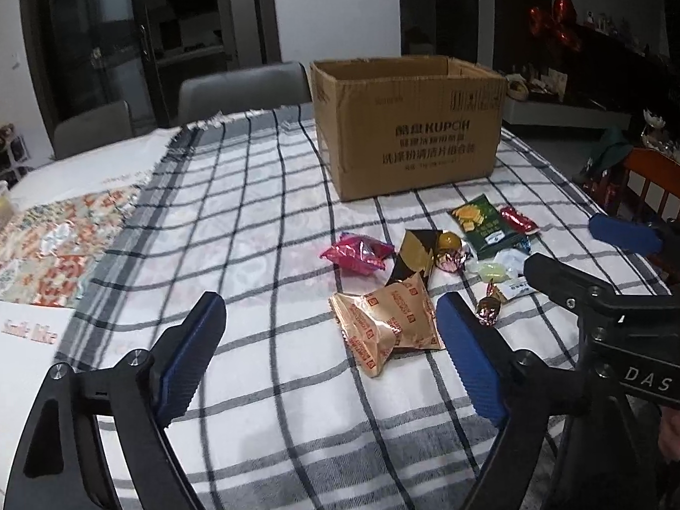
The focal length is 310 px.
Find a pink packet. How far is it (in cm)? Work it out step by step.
Pixel: (357, 253)
Edges: (331, 245), (385, 263)
Size in the image = √((385 − 331)² + (263 − 245)²) = 57 px
Real size ≈ 5.0 cm
Distance from the camera = focal length × real size / size in the image = 310 × 5.0 / 57 = 27.2 cm
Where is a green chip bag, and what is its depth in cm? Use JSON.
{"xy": [482, 223], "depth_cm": 30.5}
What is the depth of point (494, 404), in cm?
6.0
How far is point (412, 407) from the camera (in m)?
0.180
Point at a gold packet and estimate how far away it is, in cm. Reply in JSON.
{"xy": [387, 326], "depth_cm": 20.0}
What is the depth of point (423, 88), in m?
0.309
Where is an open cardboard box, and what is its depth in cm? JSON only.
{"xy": [409, 123], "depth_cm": 33.2}
